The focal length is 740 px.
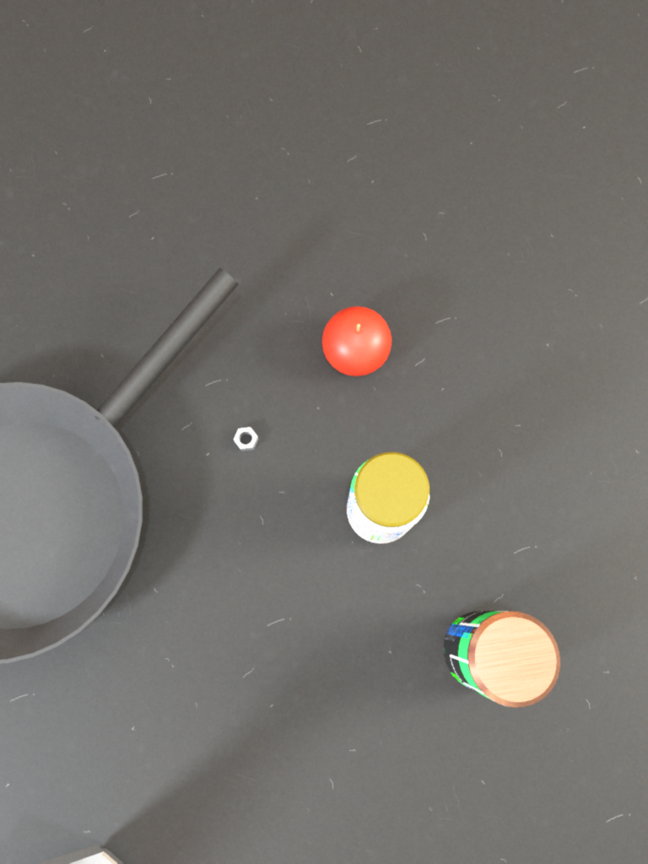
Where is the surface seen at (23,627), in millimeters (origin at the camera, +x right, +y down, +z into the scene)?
(-263, 171, 644)

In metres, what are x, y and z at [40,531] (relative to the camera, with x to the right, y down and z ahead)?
(-0.255, 0.089, 0.664)

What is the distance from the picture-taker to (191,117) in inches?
30.26

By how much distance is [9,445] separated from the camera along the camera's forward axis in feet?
2.240

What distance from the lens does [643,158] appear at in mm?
757

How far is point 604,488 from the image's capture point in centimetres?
67.6

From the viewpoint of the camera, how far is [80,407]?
0.654 meters

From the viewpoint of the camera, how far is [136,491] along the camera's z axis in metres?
0.634

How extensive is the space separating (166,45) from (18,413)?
1.400 feet

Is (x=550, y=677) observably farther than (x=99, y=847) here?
No

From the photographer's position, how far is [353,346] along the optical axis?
650 millimetres

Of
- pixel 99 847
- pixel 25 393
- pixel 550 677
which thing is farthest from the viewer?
pixel 25 393

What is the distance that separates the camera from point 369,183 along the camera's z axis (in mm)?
750

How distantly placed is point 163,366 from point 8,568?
22.7cm

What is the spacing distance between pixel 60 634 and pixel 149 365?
0.238m

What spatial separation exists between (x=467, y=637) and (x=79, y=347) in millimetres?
446

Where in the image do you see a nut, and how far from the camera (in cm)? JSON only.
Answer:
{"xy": [244, 432], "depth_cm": 68.2}
